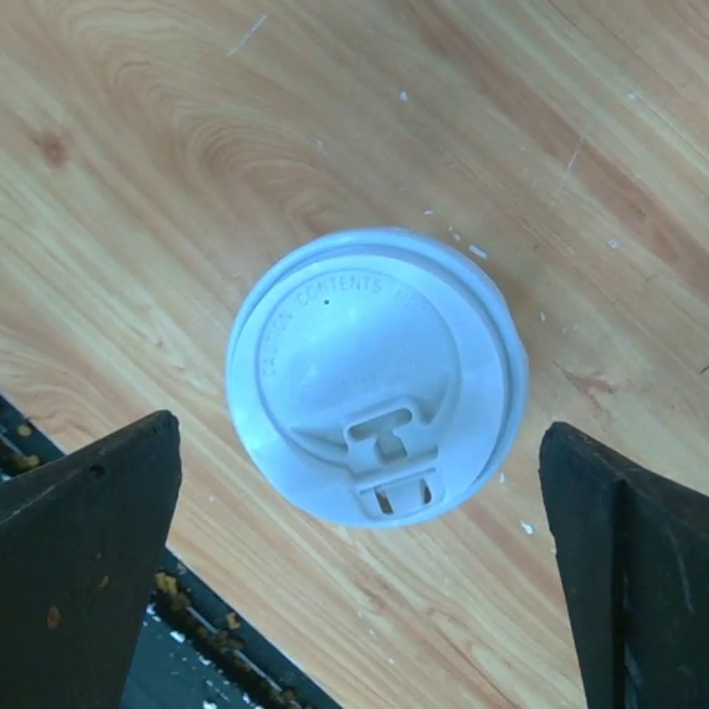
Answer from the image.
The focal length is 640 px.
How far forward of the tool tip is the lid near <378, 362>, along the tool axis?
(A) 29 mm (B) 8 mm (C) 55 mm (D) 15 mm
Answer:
(A) 29 mm
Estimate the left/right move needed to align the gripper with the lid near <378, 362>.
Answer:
4 mm to the right.
